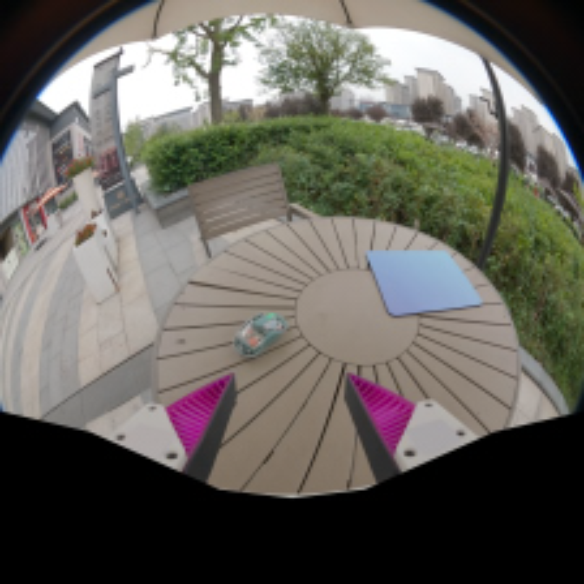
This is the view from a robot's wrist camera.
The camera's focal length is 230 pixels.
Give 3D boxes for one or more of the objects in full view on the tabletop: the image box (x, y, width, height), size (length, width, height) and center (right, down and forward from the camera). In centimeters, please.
- green toy car: [235, 313, 52, 44], [9.2, 5.1, 3.2], [-5.2, 7.3, 37.4] cm

